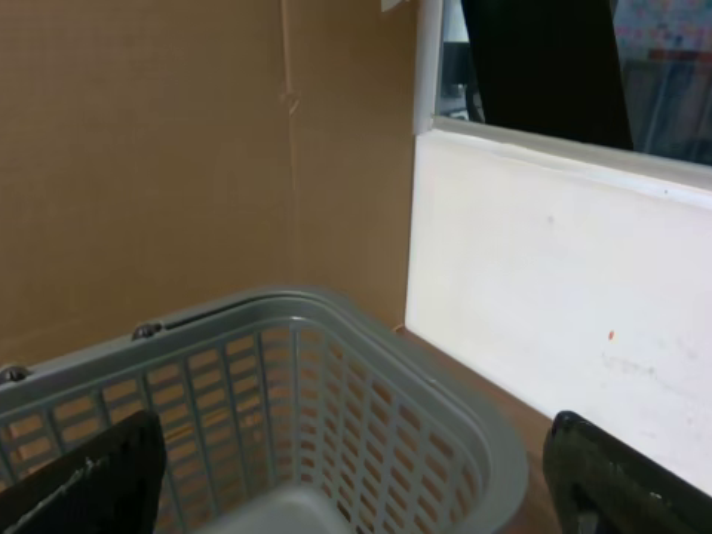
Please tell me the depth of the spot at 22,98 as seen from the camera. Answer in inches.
16.4 inches

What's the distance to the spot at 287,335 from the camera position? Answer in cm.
46.7 centimeters

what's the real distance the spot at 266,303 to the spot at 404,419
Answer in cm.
16.9 centimeters

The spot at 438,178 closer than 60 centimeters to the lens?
no

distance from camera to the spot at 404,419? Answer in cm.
37.4 centimeters

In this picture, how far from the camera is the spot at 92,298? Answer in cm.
51.5 centimeters

